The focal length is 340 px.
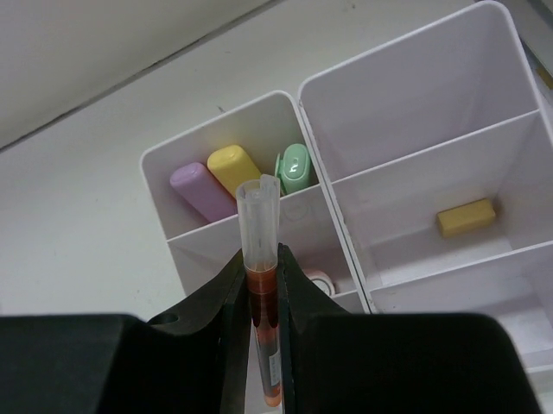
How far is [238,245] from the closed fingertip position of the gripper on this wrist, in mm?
62

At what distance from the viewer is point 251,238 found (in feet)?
0.362

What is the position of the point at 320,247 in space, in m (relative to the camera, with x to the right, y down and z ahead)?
(0.030, 0.028, 0.248)

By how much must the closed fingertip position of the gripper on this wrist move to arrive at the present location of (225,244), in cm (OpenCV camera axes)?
(-2.6, 0.2, 5.5)

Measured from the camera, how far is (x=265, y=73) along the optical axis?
0.366 metres

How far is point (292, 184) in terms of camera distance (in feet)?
0.565

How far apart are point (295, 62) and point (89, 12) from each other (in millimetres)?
254

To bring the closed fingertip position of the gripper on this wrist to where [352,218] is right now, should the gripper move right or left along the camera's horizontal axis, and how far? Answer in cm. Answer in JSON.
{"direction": "right", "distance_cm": 5.0}

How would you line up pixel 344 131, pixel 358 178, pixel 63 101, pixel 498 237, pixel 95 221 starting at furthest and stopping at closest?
pixel 63 101 → pixel 95 221 → pixel 498 237 → pixel 344 131 → pixel 358 178

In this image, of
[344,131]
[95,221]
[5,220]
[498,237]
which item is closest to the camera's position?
[344,131]

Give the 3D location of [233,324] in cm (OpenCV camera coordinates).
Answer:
(-1.0, 2.7, 7.9)

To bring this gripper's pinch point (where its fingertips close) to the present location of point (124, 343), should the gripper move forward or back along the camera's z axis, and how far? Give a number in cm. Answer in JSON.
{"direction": "back", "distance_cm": 11.6}

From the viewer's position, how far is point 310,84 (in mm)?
166

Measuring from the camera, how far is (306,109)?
17.3 cm

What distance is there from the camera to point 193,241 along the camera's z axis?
0.194 metres

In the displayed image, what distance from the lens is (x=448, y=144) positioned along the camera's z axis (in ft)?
0.498

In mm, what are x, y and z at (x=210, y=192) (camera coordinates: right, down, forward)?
(-41, -10, 206)

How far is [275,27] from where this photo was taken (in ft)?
1.271

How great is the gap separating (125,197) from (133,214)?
0.093 feet

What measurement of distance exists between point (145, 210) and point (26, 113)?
0.311m

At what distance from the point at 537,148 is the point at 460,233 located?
9.0cm

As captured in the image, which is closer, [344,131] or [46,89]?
[344,131]

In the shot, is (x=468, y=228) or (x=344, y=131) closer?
(x=344, y=131)

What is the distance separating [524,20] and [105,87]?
1.653ft

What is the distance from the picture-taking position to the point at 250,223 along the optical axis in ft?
0.354

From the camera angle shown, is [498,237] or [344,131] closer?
[344,131]

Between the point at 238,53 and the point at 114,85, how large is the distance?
21.1cm
